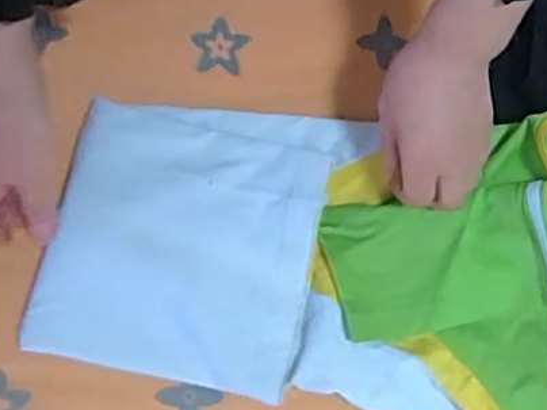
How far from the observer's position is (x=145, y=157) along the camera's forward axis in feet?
2.069

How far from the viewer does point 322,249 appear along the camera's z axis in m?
0.601

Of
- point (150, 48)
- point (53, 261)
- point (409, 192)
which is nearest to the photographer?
point (409, 192)

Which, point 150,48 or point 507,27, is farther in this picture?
point 150,48

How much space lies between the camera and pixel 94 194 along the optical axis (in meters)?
0.623

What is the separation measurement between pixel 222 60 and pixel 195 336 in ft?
0.752

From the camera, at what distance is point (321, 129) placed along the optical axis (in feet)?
2.074

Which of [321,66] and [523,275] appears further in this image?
[321,66]

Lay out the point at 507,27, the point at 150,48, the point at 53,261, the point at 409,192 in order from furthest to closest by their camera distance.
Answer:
the point at 150,48 → the point at 53,261 → the point at 409,192 → the point at 507,27

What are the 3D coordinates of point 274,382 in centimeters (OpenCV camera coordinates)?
(0.3, 12.7, 58.1)

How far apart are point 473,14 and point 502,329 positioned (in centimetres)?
24.5

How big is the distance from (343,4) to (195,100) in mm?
150

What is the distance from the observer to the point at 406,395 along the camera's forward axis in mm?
570

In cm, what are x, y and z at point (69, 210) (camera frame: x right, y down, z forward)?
(-15.1, 0.3, 62.1)

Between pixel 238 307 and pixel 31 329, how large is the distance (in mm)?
146

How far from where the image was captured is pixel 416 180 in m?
0.539

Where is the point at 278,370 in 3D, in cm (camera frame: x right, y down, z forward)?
(0.6, 11.9, 58.3)

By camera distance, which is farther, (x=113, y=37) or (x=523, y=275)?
(x=113, y=37)

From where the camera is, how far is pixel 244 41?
665mm

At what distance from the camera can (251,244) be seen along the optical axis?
0.611 m

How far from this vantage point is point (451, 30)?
47.1 cm

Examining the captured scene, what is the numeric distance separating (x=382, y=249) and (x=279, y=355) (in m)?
0.107

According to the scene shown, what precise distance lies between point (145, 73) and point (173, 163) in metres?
0.100
